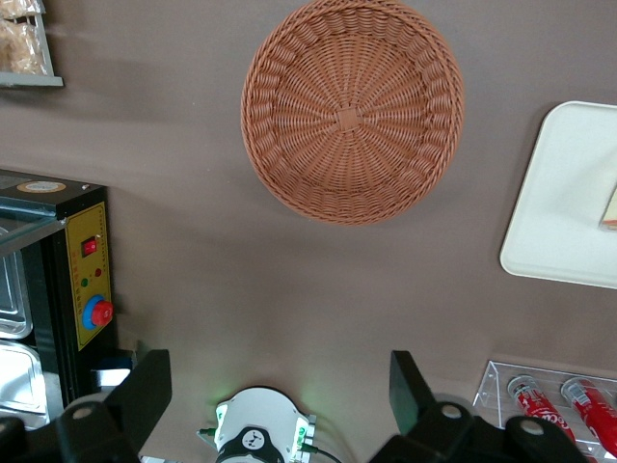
Which is closest to the camera between the spot at pixel (264, 54) and the spot at pixel (114, 196)?
A: the spot at pixel (264, 54)
B: the spot at pixel (114, 196)
-> A
depth of the tray @ (564, 203)
A: 559 millimetres
B: 61 millimetres
C: 267 millimetres
D: 128 millimetres
-> A
I need to know if the basket @ (352, 110) is closer than 760 millimetres to the camera.
A: No
B: Yes
-> B
camera to the spot at pixel (225, 355) distance pls
A: 714 millimetres
B: 461 millimetres
C: 298 millimetres
-> A
What's the distance between the basket @ (352, 110) and the spot at pixel (225, 355)?
A: 499 millimetres
B: 180 millimetres
C: 108 millimetres
D: 300 millimetres
-> A
Less than 1000 millimetres between the lens and the spot at pixel (483, 242)?
A: No
B: Yes
-> B
distance from camera to the spot at pixel (21, 195)?
A: 744 millimetres
B: 523 millimetres
-> B
From this vantage point, how far off is the spot at pixel (454, 230)?
A: 591 millimetres
B: 947 millimetres
C: 230 millimetres
D: 369 millimetres
-> A
